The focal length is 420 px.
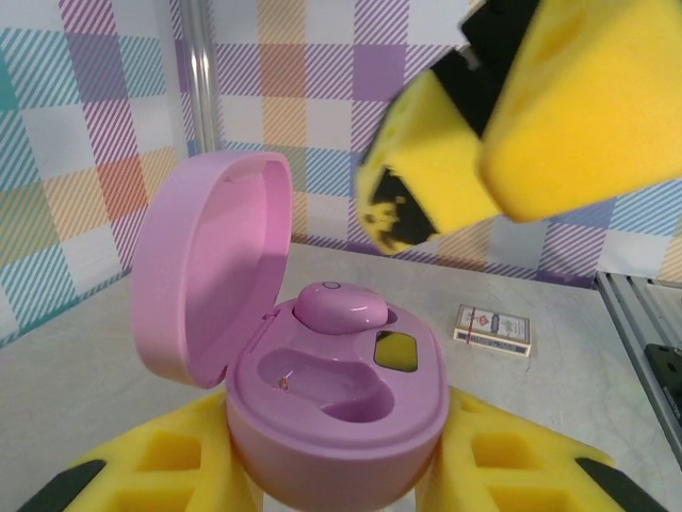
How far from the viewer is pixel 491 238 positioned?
29.12 inches

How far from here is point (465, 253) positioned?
766mm

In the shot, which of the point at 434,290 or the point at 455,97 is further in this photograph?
the point at 434,290

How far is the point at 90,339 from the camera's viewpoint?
0.51 m

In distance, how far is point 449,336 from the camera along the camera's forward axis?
52.7cm

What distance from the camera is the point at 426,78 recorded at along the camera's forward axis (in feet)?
0.44

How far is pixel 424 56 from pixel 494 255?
0.36 m

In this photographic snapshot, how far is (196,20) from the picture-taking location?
730 millimetres

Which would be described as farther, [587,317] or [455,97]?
[587,317]

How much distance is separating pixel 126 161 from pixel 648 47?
2.400 ft

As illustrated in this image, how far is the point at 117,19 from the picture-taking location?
616mm

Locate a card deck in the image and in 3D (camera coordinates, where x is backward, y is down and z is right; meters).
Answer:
(492,329), at (-0.511, 0.088, 0.193)

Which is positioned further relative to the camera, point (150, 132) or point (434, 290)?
point (150, 132)

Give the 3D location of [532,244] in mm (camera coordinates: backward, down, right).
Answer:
(-720, -22, 341)

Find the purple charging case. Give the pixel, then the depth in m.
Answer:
(341, 427), 0.059 m

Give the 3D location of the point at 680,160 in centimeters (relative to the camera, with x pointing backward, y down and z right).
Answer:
(-6.4, -1.5, 5.3)

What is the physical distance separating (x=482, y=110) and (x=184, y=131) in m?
0.76

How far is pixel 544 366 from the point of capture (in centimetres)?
47.7

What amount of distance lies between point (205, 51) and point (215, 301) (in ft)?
2.64
